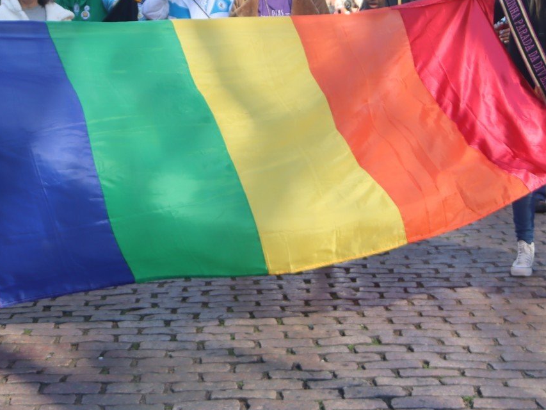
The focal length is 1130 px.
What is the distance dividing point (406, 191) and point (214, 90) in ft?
3.66

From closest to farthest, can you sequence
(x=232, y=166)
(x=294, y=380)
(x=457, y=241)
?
(x=294, y=380), (x=232, y=166), (x=457, y=241)

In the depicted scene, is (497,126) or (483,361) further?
(497,126)

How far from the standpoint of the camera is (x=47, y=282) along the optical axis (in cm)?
507

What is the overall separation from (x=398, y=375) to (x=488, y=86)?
2245mm

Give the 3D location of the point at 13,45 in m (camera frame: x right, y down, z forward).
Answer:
(-1.27, -0.78, 5.43)

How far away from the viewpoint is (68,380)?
4716mm

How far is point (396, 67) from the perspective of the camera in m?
6.34

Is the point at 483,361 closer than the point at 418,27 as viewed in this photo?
Yes

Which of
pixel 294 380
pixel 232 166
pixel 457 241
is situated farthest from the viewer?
pixel 457 241

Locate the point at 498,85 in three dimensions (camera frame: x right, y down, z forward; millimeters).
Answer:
(1262, -673, 6450)

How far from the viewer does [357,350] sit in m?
5.17

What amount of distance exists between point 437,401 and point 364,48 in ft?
8.07

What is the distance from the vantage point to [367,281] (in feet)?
21.4

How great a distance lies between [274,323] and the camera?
18.5 ft

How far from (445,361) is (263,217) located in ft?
3.73

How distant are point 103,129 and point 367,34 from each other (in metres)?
1.73

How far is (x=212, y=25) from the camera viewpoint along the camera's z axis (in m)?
6.06

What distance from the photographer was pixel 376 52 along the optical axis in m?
6.34

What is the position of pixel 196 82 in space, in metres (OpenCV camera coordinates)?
(-0.39, -0.63, 5.83)

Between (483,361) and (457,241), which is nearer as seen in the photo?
(483,361)

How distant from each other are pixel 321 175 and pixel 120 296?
4.46 ft

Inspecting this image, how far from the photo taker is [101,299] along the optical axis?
618 centimetres
